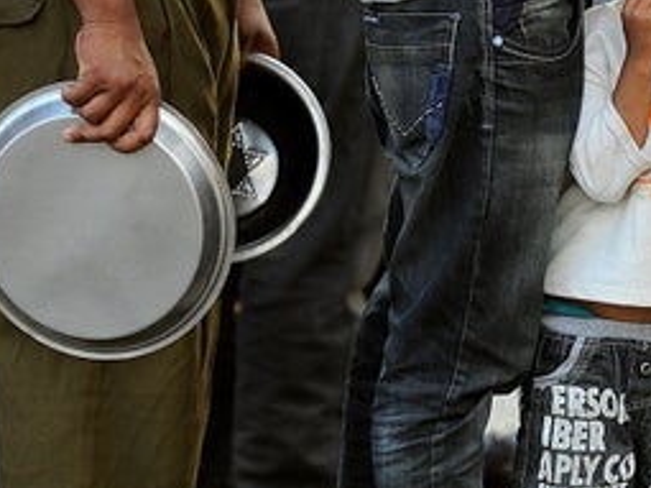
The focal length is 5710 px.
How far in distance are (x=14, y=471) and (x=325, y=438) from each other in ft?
10.0

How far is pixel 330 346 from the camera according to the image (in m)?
11.4

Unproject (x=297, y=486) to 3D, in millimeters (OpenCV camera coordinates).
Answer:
(-55, 477, 11223)

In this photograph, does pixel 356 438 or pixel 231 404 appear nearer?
pixel 356 438

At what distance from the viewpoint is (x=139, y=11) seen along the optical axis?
8.08 metres

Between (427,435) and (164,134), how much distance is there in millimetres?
634

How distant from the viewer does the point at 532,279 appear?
26.6 feet

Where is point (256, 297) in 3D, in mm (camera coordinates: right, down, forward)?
(-138, 107, 11431)

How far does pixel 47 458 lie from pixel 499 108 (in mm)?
865

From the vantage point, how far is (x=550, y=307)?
27.1ft

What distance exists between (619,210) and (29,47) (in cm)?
87

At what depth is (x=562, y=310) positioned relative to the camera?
823cm

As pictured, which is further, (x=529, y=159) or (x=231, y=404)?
(x=231, y=404)

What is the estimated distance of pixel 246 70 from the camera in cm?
887

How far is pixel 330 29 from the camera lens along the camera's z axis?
11.0m

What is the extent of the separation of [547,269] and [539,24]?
1.48 feet

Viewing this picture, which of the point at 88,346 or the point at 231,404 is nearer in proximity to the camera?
the point at 88,346

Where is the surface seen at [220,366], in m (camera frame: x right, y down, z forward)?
(-0.22, 0.25, 11.83)

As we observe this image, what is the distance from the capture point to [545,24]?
26.0 feet

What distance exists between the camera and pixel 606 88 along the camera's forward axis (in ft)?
26.5

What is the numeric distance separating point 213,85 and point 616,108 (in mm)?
616
